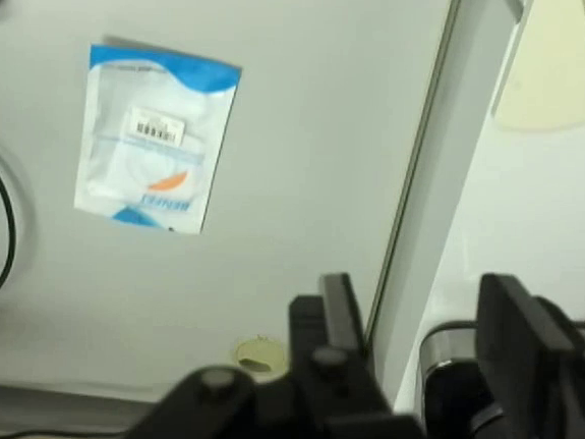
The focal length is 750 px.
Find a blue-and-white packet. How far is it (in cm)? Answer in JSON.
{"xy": [156, 147], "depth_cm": 75.8}
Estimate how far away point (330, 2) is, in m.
0.666
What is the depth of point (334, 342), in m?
0.142
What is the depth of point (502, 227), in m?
0.602
